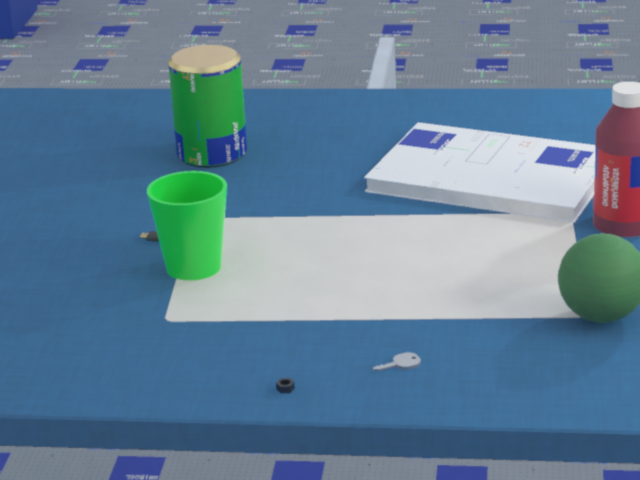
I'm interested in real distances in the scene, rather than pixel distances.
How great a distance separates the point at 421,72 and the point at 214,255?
2.864 meters

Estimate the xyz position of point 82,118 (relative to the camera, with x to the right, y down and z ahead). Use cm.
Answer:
(-26.4, -13.5, 186.3)

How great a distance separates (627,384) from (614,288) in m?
0.086

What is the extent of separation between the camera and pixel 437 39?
452.3 centimetres

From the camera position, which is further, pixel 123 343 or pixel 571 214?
pixel 571 214

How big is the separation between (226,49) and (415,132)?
0.214 meters

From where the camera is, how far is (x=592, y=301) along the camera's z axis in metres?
1.367

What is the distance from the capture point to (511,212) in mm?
1599

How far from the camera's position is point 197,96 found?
168.8cm

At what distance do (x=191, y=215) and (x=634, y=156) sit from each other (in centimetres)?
40.1

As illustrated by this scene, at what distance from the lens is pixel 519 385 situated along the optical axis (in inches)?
52.09

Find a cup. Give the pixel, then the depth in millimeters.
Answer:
(189, 222), 1471 millimeters

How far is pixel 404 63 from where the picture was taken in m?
4.372

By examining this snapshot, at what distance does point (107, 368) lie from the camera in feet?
4.514

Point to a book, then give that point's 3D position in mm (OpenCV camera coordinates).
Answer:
(488,172), at (166, -66, 1647)

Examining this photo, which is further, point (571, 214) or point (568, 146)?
point (568, 146)

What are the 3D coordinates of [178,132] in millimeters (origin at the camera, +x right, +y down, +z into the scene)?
(-146, -111, 1723)

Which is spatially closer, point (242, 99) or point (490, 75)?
point (242, 99)

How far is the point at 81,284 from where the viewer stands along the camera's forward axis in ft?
4.954
